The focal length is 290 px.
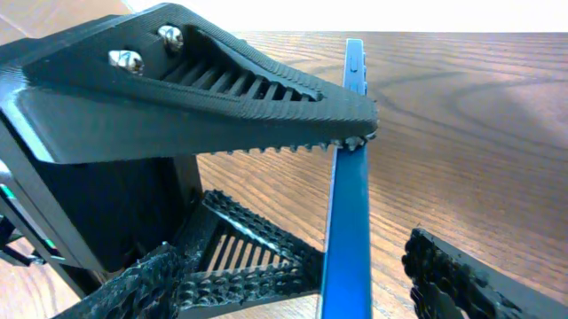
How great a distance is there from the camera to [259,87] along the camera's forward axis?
7.9cm

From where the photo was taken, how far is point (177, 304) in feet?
0.30

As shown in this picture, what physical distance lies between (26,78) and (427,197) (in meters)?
0.30

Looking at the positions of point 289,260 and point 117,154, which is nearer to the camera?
point 117,154

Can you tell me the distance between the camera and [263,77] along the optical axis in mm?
81

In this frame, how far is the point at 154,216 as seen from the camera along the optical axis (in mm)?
120

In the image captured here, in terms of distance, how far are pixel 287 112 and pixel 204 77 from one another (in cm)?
3.1

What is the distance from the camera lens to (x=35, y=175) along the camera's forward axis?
0.209 feet

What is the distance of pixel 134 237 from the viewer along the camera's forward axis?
0.11 m

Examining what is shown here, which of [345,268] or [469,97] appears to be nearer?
[345,268]

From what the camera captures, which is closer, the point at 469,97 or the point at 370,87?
the point at 469,97

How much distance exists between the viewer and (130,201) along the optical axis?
102 mm

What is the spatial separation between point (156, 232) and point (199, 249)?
0.02m

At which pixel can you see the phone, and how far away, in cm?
(350,221), 6.8 cm

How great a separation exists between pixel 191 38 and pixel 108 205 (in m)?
0.06

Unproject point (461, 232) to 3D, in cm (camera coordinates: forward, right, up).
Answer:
(25.3, 16.0, -6.6)

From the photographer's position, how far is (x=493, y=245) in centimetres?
23.8

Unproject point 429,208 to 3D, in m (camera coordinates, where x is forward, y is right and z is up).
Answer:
(0.274, 0.141, -0.048)
